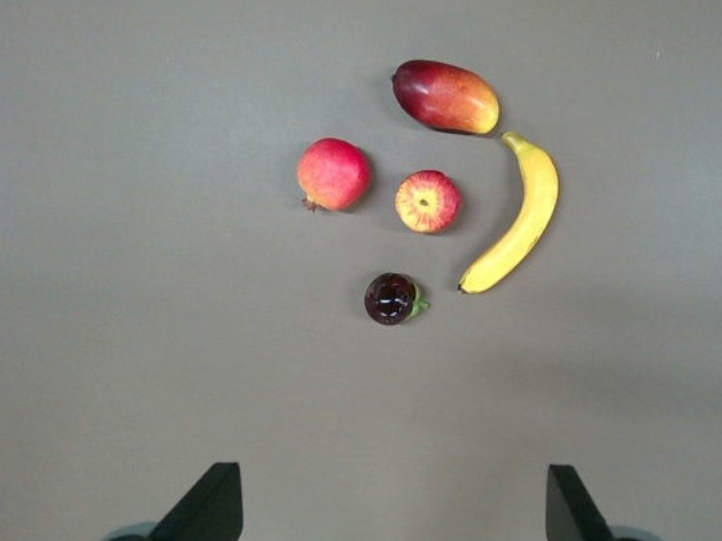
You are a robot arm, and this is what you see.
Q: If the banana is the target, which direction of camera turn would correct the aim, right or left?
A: right
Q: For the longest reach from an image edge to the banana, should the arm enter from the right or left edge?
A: left
